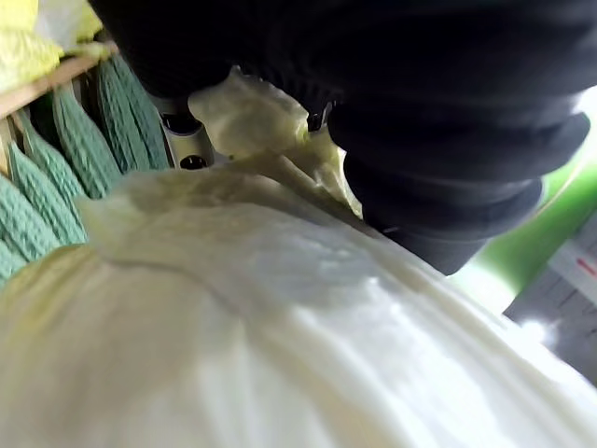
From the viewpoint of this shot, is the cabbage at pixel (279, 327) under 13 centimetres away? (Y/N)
Y

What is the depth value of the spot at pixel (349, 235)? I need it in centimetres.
I'd say 8.9 centimetres.

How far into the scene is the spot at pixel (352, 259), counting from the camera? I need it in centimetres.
8.4 centimetres from the camera.

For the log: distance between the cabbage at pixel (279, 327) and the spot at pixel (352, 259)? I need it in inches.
They're about 1.2 inches apart.

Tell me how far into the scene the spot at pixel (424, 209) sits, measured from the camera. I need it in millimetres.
Depth: 65 millimetres.

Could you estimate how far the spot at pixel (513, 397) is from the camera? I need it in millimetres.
About 70 millimetres.

